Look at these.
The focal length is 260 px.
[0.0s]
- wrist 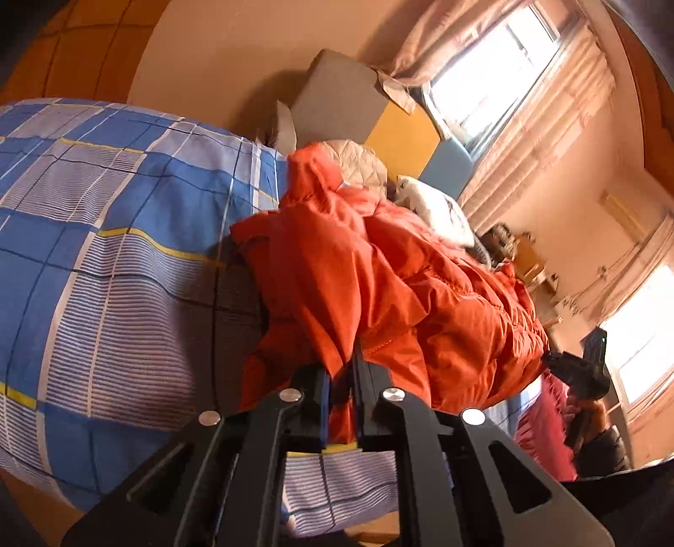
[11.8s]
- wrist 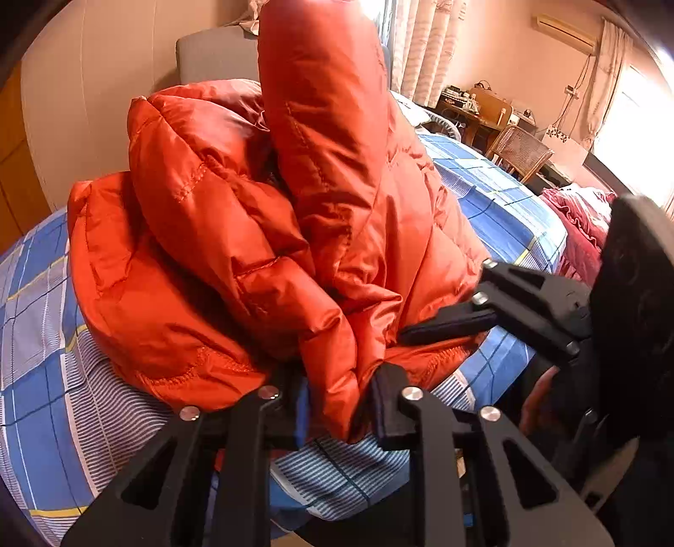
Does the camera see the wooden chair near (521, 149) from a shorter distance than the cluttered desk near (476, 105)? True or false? true
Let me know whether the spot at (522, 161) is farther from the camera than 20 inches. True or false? true
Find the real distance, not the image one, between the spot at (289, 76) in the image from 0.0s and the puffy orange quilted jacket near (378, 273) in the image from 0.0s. about 55.5 inches
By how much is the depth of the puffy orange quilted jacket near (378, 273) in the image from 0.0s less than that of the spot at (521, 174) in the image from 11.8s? 47.8 inches
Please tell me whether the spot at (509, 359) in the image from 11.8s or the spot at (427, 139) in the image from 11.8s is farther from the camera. the spot at (427, 139) in the image from 11.8s
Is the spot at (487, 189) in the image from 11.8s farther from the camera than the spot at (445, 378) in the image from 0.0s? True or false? true
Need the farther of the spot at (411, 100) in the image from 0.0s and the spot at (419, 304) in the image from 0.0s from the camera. the spot at (411, 100) in the image from 0.0s
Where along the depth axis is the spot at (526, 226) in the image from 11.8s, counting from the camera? about 17.4 inches
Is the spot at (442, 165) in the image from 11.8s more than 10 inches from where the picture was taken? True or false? true
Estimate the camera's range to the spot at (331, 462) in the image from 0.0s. about 6.1 inches
